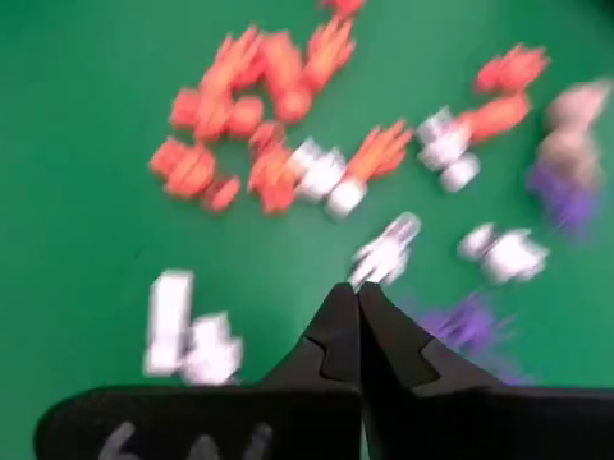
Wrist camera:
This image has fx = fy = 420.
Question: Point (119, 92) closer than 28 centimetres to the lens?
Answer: yes

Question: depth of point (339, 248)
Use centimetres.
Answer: 17.6 centimetres, roughly.

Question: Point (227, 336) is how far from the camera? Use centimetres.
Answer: It's 15.8 centimetres away.

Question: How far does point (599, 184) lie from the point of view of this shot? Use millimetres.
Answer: 207 millimetres from the camera.

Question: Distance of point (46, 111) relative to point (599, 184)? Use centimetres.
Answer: 25.7 centimetres

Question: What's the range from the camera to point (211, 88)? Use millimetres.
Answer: Somewhere near 172 millimetres.

